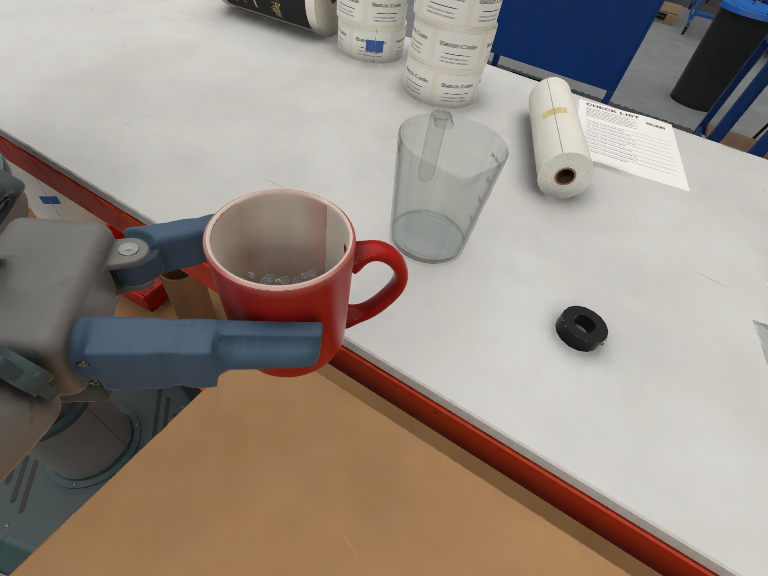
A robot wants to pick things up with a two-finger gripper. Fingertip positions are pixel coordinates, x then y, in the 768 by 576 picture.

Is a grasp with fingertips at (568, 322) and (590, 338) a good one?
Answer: No

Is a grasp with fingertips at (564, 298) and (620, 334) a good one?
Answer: No

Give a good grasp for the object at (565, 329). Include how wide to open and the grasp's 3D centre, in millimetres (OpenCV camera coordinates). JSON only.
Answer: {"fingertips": [[551, 311], [607, 351]], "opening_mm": 72, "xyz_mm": [224, 50, 450]}

